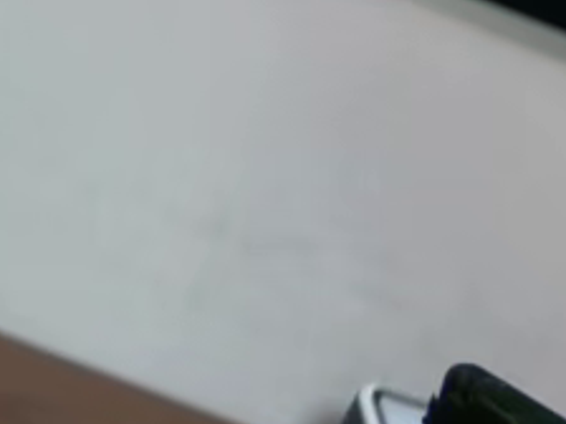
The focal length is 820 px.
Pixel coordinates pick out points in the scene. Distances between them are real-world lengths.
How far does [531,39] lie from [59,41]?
1.131 ft

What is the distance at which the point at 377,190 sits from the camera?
652 millimetres

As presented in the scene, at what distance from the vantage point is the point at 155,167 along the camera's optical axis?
620mm

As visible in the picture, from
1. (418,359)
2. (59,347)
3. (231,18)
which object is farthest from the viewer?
(418,359)

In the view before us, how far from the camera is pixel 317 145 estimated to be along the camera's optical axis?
63.5 cm

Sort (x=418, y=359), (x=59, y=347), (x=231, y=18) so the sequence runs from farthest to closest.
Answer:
(x=418, y=359) > (x=59, y=347) > (x=231, y=18)

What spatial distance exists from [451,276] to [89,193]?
284 mm

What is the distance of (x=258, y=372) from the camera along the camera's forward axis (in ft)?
2.23

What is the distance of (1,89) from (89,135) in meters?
0.07

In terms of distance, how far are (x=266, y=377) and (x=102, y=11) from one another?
316mm

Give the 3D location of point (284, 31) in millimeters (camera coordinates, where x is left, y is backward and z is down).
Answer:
(0, -606, -132)

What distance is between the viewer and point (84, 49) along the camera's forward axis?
0.59 m

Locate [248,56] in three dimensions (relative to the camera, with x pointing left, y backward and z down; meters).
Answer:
(0.026, -0.607, -0.114)

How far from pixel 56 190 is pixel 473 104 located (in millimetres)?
317

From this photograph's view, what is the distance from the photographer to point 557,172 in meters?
0.67

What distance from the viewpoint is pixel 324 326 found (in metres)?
0.68

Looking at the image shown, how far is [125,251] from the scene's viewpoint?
634 millimetres

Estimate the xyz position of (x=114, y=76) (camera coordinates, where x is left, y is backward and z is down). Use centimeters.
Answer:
(12.4, -59.5, -10.0)

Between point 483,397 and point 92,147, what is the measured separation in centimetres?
54.5

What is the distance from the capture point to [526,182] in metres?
0.67

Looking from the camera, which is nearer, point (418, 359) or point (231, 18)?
point (231, 18)

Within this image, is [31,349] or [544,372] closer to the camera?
[31,349]

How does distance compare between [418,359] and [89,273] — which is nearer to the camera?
[89,273]
